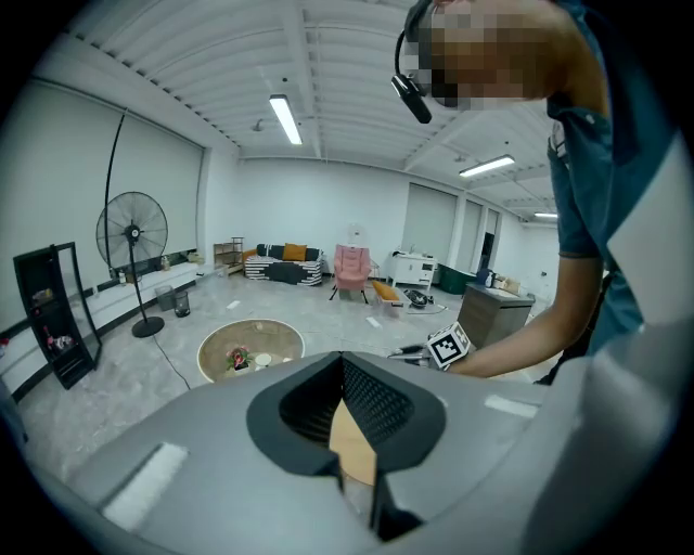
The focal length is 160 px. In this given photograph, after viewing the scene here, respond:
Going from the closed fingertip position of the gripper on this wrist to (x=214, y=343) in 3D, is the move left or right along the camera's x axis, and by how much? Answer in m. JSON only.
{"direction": "left", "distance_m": 0.821}

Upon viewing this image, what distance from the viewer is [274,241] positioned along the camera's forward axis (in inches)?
144.43

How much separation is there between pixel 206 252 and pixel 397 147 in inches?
167.75

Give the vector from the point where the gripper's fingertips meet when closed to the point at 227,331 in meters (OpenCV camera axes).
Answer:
(-0.801, 0.320, 0.823)

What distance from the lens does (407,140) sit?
2.292 meters

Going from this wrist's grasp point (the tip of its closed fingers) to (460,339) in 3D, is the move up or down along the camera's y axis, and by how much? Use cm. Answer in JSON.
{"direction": "down", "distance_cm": 9.0}

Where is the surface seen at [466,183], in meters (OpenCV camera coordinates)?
(3.240, -2.458, 3.394)

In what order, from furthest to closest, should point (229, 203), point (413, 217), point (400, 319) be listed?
point (413, 217)
point (229, 203)
point (400, 319)

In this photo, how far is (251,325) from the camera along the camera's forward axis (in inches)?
41.92

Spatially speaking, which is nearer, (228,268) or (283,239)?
(228,268)

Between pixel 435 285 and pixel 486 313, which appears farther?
pixel 435 285

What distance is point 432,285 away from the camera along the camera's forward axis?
4261 mm

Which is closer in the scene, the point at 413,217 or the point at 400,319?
the point at 400,319

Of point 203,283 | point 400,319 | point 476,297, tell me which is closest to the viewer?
point 476,297

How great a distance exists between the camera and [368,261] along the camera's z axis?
2888 millimetres

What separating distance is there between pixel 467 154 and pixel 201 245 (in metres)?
5.315

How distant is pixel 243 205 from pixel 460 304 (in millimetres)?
5439

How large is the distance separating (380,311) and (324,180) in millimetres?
3066

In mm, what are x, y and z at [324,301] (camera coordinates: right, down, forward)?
(-322, 418, 2598)

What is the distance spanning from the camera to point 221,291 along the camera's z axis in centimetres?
239.7

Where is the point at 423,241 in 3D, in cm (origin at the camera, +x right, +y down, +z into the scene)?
(208.4, -92.6, 402.9)

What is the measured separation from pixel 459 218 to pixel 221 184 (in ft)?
19.224

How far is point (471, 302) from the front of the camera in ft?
5.037

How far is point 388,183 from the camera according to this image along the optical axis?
137.74 inches

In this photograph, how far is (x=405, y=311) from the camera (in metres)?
2.237

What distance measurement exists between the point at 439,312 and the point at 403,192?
286.2 centimetres

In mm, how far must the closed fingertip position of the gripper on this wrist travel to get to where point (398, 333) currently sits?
2041
